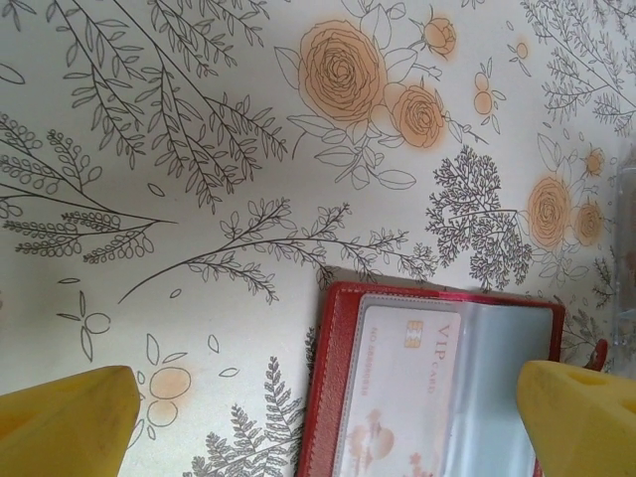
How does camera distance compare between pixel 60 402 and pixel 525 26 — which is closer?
pixel 60 402

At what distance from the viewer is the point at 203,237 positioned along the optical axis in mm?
130

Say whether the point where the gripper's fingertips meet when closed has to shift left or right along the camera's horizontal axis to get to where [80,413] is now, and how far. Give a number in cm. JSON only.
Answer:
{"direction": "left", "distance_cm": 4.8}

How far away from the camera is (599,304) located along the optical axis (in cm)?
24.9

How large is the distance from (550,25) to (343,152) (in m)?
0.156

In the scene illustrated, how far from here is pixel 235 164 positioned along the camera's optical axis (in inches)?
5.26

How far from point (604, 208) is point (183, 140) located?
258mm

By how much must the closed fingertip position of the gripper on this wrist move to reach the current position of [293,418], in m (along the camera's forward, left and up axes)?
(0.055, 0.013, -0.035)

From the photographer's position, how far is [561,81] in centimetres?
21.9

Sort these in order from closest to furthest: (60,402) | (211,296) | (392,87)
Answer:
(60,402) → (211,296) → (392,87)

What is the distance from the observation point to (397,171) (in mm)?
167

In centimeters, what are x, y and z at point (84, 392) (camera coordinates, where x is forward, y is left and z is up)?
(7.6, 4.7, -3.0)

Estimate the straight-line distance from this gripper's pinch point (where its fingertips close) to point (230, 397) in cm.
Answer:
5.9

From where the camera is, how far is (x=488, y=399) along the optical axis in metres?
0.191

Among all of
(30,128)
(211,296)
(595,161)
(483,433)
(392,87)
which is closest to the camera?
(30,128)

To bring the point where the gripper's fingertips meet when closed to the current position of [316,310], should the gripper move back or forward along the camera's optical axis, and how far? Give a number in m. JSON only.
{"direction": "forward", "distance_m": 0.058}

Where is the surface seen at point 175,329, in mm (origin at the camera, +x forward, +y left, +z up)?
(127, 48, -30)

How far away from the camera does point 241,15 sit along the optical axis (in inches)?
5.20

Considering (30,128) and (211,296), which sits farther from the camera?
(211,296)

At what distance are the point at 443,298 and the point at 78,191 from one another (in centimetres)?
14.6

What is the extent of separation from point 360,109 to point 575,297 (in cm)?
18.4

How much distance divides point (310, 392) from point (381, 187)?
88 millimetres

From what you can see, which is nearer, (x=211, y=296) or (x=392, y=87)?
(x=211, y=296)

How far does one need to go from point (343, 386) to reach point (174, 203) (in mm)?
92

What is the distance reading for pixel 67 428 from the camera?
7.0 centimetres

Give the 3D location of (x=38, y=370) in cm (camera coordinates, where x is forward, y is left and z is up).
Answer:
(11.0, 8.1, -3.8)

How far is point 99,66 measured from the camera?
113 mm
